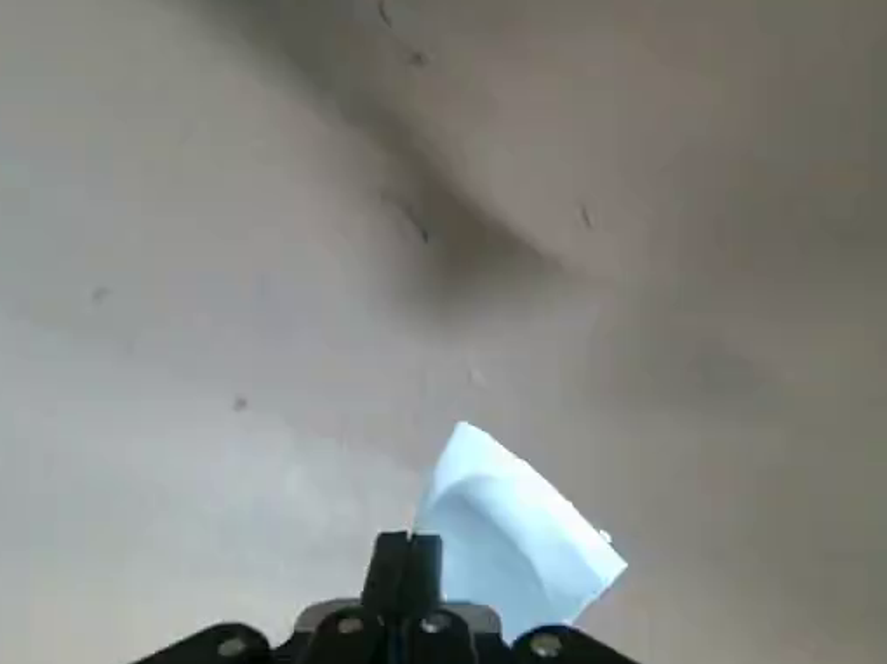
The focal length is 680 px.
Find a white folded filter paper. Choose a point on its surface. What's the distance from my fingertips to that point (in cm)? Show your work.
Where the fingertips would meet: pixel (412, 565), depth ≈ 15.6 cm
White folded filter paper: pixel (519, 532), depth ≈ 17.4 cm
Forward = object depth - fingertip depth = 17.4 - 15.6 = 1.8 cm
Right of the fingertips ≈ 2.7 cm
Down from the fingertips ≈ -0.2 cm
Total distance = √(forward² + right² + down²) = √(1.8² + 2.7² + (-0.2)²) = 3.3 cm
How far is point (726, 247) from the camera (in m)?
0.241
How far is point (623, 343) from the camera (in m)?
0.248
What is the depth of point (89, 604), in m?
0.250
